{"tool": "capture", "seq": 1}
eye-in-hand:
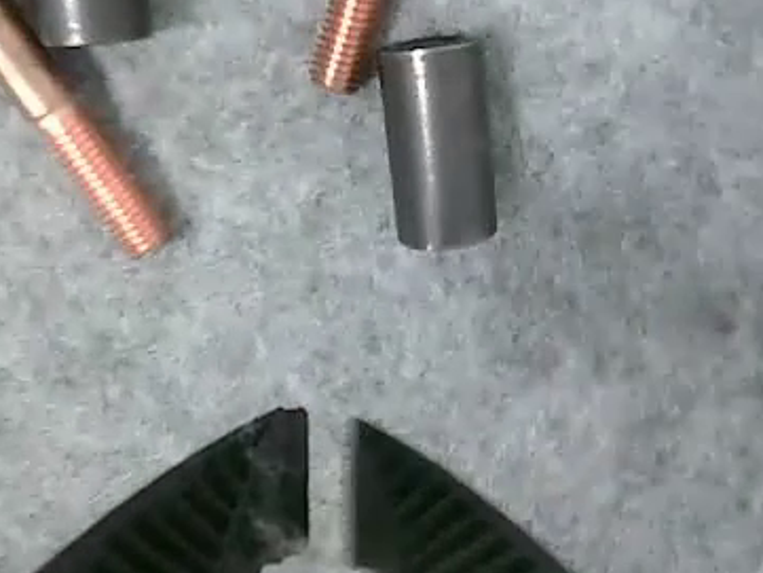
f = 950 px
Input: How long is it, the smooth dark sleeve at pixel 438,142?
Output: 1.4 inches
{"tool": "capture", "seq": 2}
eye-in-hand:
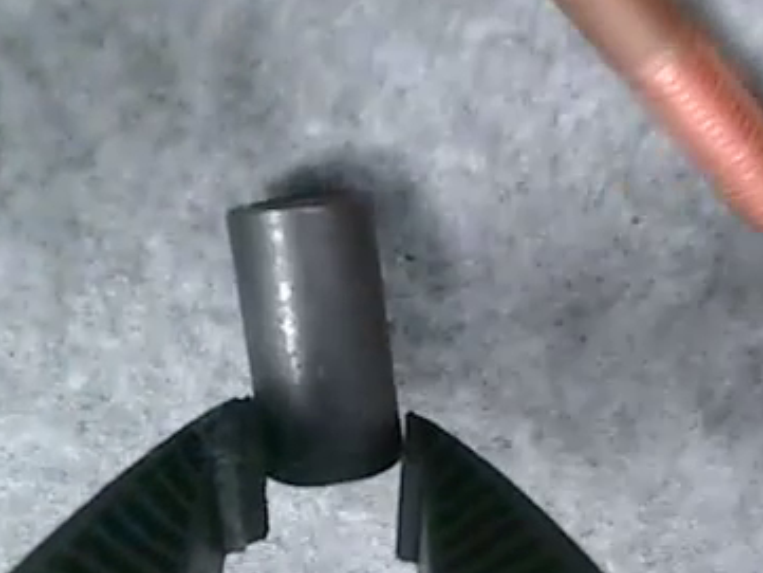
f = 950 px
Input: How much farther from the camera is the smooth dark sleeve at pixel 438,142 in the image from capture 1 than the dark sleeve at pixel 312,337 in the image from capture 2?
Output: 2.0 inches
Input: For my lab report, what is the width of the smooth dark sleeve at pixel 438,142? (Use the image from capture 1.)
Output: 0.7 inches
